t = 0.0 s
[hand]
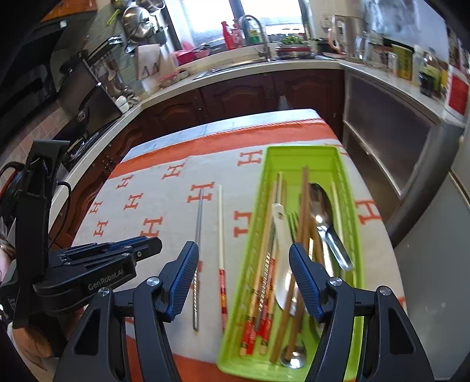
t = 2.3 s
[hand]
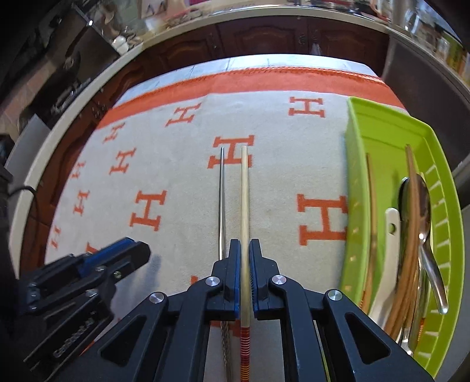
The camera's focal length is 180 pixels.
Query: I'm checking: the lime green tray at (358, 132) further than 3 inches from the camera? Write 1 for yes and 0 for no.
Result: 1
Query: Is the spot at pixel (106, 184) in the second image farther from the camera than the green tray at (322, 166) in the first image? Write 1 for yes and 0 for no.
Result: 0
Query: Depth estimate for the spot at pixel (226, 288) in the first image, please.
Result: 7.6 inches
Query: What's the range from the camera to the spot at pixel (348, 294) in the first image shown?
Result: 2.5 inches
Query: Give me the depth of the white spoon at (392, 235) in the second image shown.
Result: 3.4 inches
